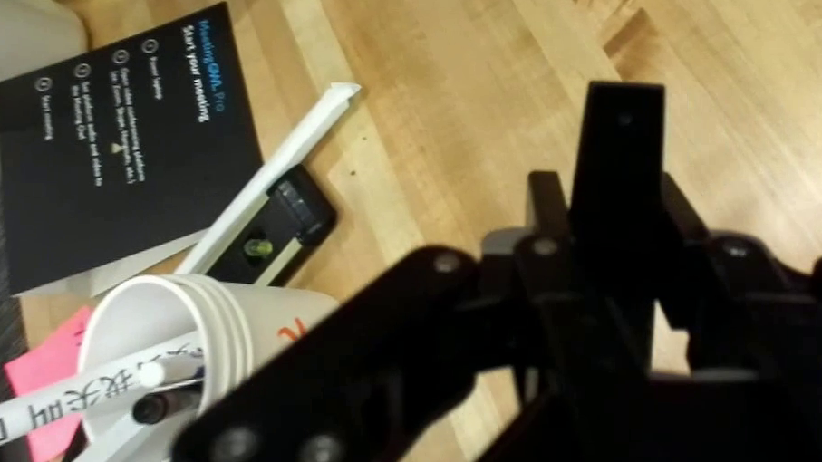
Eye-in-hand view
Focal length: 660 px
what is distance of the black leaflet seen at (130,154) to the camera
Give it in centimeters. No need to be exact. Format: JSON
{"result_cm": 43}
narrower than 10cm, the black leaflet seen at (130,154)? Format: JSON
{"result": false}
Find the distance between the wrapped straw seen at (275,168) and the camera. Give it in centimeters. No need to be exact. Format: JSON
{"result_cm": 39}
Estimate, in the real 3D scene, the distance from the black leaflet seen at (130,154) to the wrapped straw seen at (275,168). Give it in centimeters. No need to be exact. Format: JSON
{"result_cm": 12}
